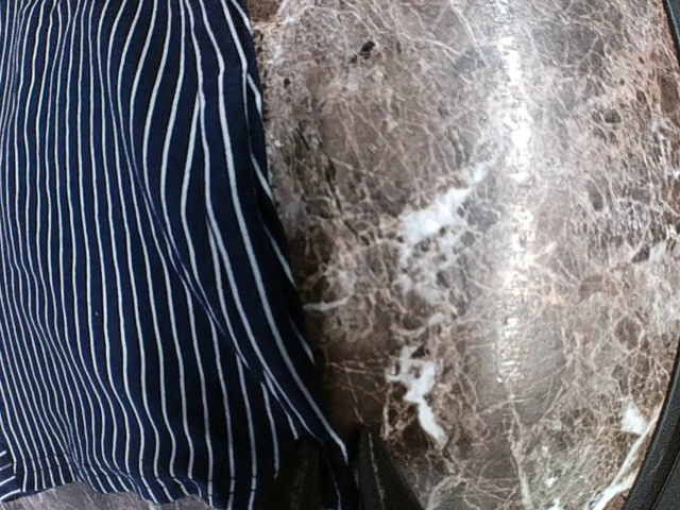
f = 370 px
Question: How far from the camera would you say the spot at (x=320, y=380) is?
Answer: roughly 9.4 cm

Question: please estimate depth for the spot at (x=386, y=397)
Answer: roughly 9.2 cm

Question: how far the spot at (x=386, y=397) from the spot at (x=171, y=203)
Answer: roughly 7.8 cm

Question: For this image, determine the depth of the spot at (x=171, y=203).
Answer: roughly 9.1 cm

Question: What's the camera's distance to the spot at (x=363, y=324)?
Answer: roughly 9.0 cm

Question: need distance the spot at (x=562, y=394) to the spot at (x=524, y=182)
Answer: roughly 5.9 cm

Question: Depth estimate for the spot at (x=524, y=182), please.
Answer: roughly 7.9 cm

Question: Camera distance of the spot at (x=562, y=394)?
Answer: roughly 8.3 cm

